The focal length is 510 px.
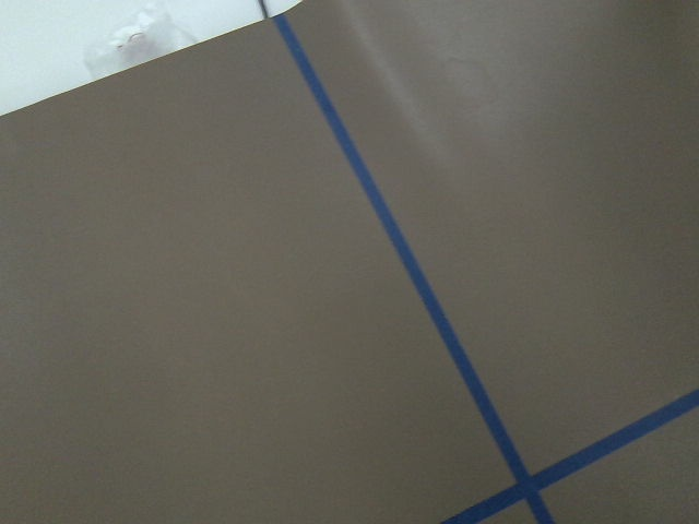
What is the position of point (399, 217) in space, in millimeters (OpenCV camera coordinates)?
(36, -34, 371)

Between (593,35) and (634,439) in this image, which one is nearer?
(634,439)

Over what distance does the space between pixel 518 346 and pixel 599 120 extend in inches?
7.36

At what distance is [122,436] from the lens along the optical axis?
34.1 centimetres

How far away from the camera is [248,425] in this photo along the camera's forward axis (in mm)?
342

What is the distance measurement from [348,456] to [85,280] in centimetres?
22.3

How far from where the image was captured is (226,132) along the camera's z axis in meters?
0.387

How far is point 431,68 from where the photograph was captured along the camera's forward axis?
0.399m

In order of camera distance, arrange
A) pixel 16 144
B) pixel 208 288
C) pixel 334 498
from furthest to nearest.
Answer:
1. pixel 16 144
2. pixel 208 288
3. pixel 334 498

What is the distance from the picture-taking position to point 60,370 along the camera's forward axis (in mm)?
350

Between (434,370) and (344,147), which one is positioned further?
(344,147)

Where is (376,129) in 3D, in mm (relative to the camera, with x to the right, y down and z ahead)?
(20, -103, 387)

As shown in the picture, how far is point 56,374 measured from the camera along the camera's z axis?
35.0cm

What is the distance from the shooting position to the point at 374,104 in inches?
15.43

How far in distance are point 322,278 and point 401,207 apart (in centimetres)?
7.8

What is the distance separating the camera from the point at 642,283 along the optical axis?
14.22 inches

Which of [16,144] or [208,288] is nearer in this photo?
[208,288]

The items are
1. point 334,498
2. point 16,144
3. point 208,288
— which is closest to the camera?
point 334,498

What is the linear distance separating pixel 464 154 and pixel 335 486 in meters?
0.253

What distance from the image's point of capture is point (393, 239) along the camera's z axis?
37.2cm

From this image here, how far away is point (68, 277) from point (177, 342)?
0.307 ft

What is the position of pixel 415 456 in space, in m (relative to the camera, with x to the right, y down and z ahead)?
(0.044, 0.128, 0.337)

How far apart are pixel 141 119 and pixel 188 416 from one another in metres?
0.225
